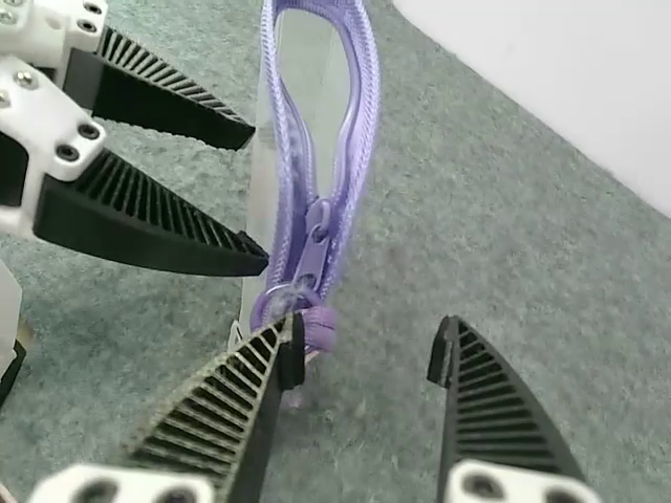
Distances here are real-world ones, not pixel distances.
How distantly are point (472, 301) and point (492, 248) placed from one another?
0.062m

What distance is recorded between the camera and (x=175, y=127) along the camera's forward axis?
0.581 feet

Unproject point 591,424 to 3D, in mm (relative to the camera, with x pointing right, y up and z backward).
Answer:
(178, -125, -343)

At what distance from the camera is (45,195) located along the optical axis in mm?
122

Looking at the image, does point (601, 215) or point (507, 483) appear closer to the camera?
point (507, 483)

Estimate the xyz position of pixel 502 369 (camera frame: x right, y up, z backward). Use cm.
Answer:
(3.5, -2.6, -10.6)

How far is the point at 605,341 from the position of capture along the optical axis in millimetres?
389

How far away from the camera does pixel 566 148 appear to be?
1.726ft

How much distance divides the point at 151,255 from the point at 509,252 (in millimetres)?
344

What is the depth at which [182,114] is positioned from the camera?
174mm

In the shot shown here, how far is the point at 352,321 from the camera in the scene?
0.344 meters

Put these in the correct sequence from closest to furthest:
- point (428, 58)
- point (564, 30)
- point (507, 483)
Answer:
1. point (507, 483)
2. point (564, 30)
3. point (428, 58)

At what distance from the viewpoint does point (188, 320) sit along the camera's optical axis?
0.316m

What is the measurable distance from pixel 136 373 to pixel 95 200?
19.4 cm

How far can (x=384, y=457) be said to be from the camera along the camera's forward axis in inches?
11.66

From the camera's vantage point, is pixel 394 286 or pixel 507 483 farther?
pixel 394 286

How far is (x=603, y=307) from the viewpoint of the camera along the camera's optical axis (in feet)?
1.341

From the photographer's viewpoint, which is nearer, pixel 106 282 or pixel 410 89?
pixel 106 282

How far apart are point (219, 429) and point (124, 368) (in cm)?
23.0

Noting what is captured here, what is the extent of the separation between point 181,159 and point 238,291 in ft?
0.428

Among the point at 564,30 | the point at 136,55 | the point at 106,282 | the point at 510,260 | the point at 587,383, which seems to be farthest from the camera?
the point at 564,30

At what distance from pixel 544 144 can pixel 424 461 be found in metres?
0.376

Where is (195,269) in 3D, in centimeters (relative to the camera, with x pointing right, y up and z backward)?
(-4.7, -0.5, -14.7)
